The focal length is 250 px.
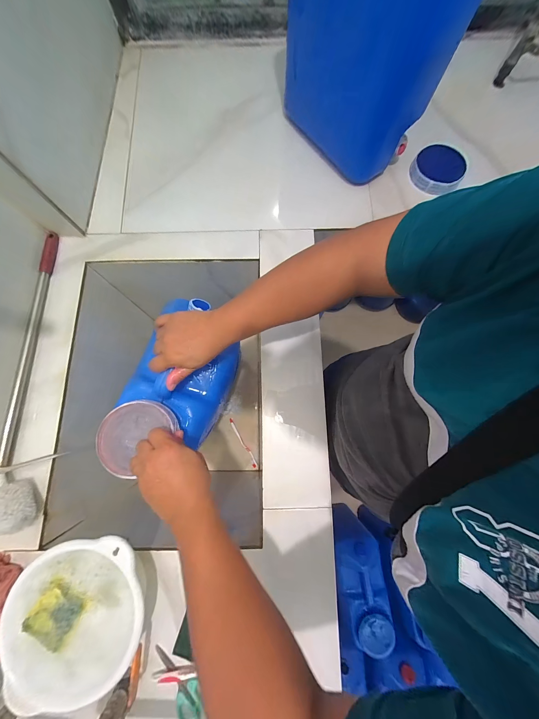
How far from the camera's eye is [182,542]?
29.0cm

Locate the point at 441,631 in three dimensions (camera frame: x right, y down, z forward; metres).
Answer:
(0.121, 0.191, 0.174)

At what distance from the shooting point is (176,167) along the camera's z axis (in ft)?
2.441

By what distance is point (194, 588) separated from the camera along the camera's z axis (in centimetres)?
24.8

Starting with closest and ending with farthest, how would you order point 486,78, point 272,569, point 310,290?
point 310,290, point 272,569, point 486,78

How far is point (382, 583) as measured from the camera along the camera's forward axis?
869mm

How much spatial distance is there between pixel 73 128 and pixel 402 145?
2.498 ft

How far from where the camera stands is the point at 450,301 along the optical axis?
24.5 cm

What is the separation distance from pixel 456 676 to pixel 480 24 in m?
1.298

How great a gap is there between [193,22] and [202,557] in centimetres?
122.9

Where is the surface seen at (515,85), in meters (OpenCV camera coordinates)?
(0.668, -0.746, 0.672)

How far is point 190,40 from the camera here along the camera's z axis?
71.5 centimetres

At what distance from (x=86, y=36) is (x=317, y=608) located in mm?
1296

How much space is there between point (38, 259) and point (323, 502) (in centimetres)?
78.6

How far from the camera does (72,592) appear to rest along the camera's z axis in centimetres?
37.1

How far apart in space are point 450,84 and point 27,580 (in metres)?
1.542

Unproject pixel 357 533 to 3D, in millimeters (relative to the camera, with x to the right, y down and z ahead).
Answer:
(314, 621, 884)

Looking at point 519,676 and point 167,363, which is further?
point 167,363

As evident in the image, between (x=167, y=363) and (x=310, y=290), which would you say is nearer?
(x=310, y=290)

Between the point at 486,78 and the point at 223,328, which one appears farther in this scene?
the point at 486,78

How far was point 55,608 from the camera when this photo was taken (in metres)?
0.363

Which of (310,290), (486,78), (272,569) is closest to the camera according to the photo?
(310,290)

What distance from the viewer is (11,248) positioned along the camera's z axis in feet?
1.629
